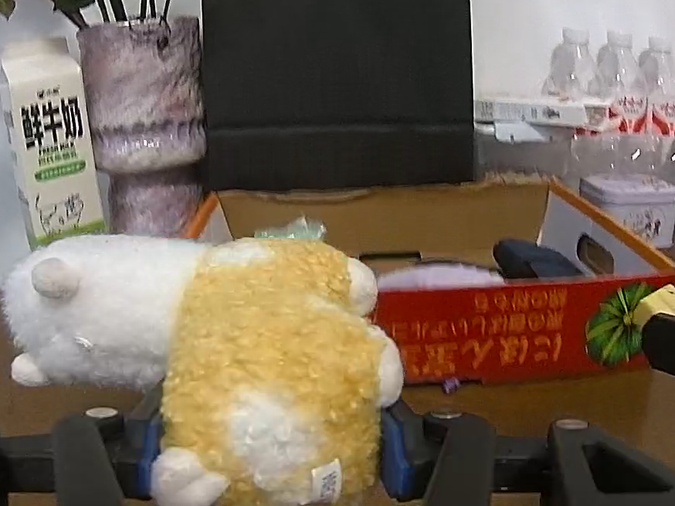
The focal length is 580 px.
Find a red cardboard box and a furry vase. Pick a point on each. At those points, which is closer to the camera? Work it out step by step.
Red cardboard box: pixel (568, 325), depth ≈ 31.6 cm
Furry vase: pixel (139, 67), depth ≈ 51.2 cm
Depths: 31.6 < 51.2
Closer to the camera: red cardboard box
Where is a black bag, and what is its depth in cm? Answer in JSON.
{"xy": [337, 60], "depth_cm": 51.5}
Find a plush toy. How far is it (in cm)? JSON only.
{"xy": [272, 367], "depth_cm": 11.8}
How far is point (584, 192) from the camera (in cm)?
56.1
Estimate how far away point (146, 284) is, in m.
0.16
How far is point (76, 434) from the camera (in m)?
0.09
